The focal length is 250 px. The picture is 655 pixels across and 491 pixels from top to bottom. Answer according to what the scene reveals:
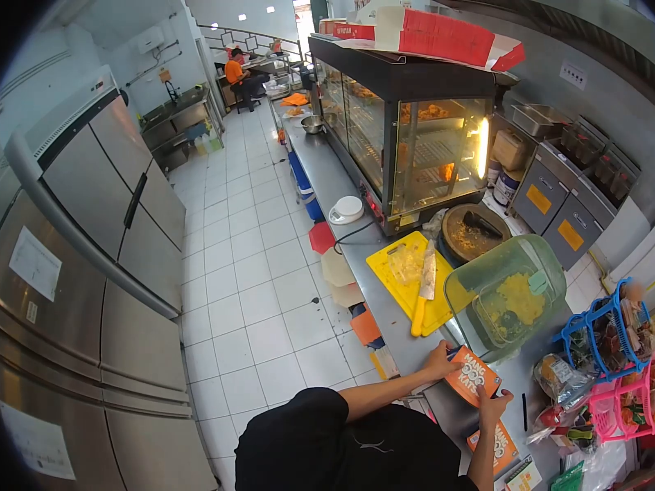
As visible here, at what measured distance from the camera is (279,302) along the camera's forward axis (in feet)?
5.902

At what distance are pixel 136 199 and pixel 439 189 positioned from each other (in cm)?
197.6

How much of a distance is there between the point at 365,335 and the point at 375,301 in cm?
62.0

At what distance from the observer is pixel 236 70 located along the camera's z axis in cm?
325.8

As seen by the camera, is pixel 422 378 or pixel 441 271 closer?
pixel 422 378

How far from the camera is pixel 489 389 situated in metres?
0.492

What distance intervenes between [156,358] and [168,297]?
1.813 ft

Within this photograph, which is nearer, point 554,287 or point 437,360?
point 437,360

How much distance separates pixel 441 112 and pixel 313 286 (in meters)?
1.442

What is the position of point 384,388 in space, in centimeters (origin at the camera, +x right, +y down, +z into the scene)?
(11.8, 30.7, 46.6)

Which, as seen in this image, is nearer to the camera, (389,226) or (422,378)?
(422,378)

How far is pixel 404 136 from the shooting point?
2.238 ft

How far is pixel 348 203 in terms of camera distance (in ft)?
3.451

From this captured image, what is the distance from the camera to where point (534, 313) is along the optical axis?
61.5 cm

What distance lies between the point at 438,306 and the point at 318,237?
3.546 feet

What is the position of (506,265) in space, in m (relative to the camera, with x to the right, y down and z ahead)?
(0.636, 0.068, 0.731)

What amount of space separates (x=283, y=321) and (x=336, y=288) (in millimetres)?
504

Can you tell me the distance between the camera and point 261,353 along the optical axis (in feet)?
5.113

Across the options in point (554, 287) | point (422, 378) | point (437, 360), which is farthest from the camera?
point (554, 287)

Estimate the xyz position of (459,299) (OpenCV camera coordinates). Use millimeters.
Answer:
(436, 180, 739)

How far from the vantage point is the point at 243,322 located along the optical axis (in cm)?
173.7

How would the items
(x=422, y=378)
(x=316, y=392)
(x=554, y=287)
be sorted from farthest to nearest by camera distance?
(x=554, y=287) → (x=422, y=378) → (x=316, y=392)

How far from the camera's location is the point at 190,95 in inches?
121.48
